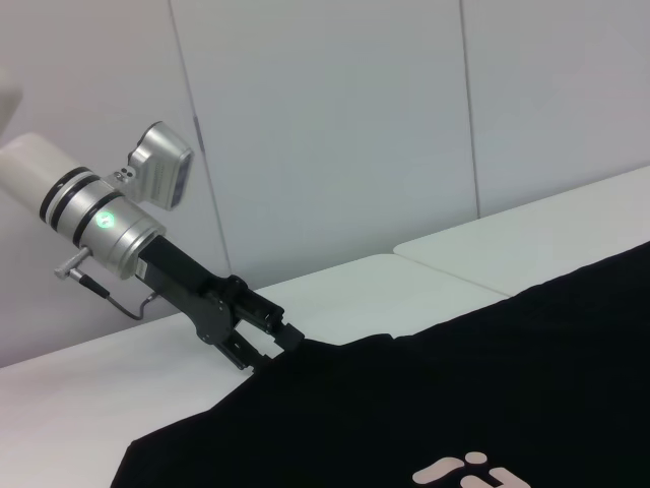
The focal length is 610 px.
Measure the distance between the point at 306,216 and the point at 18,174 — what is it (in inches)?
16.40

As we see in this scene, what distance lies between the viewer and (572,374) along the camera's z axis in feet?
1.567

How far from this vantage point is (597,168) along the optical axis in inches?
40.62

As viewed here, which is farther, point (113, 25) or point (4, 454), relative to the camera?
point (113, 25)

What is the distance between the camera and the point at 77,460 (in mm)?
478

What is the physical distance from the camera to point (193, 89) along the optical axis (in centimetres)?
77.3

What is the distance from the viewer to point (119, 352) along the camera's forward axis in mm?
672

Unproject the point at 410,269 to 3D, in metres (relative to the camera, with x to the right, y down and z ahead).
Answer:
(0.100, 0.031, 0.769)

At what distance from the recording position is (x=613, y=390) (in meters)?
0.448

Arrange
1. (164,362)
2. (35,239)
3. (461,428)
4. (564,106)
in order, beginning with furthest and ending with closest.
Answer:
(564,106), (35,239), (164,362), (461,428)

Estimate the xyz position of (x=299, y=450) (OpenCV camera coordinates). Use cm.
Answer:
(-2.2, 14.4, 43.3)

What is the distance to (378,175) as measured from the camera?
2.908 feet

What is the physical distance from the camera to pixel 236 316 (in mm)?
534

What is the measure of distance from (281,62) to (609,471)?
0.616m

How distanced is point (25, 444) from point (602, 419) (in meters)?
0.448

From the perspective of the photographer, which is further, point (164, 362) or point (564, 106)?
point (564, 106)

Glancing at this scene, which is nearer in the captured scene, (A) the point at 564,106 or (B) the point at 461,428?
(B) the point at 461,428

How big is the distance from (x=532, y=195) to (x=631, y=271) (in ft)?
1.186

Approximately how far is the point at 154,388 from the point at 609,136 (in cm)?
83.1

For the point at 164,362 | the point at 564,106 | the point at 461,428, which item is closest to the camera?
the point at 461,428

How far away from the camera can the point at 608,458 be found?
0.381 m

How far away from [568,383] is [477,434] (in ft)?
0.304

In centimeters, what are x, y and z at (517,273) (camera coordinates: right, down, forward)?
(21.1, 3.2, 69.9)
